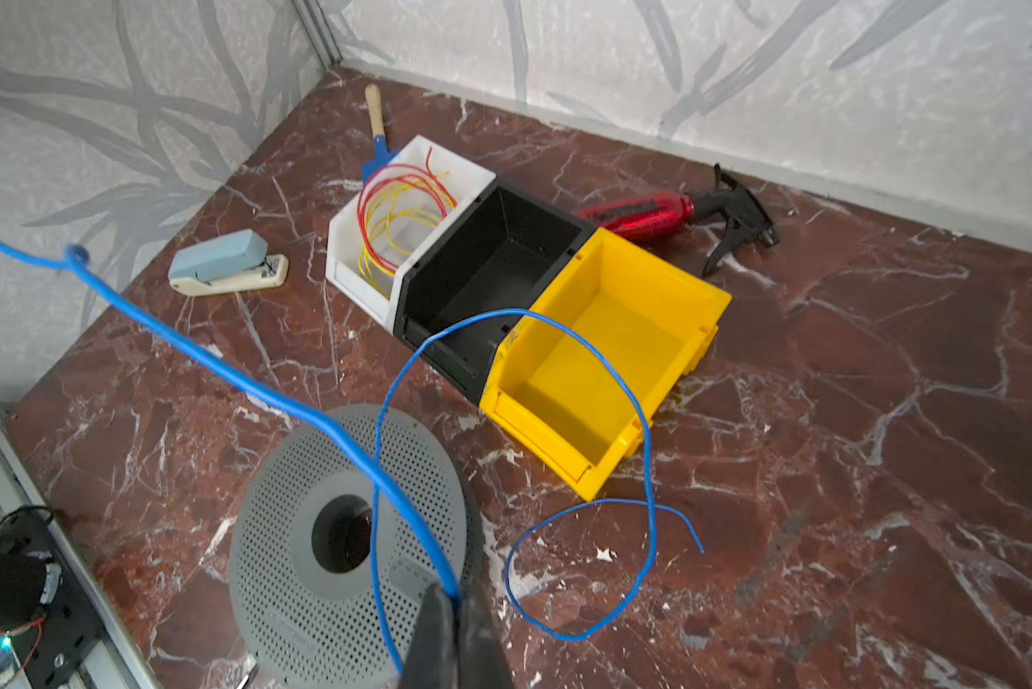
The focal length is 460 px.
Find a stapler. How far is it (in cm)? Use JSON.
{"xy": [225, 264], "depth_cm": 55.6}
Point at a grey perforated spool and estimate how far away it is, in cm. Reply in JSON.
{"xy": [301, 607], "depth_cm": 34.1}
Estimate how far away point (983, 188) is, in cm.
40.6
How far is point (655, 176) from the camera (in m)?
0.512
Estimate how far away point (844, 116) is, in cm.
42.9
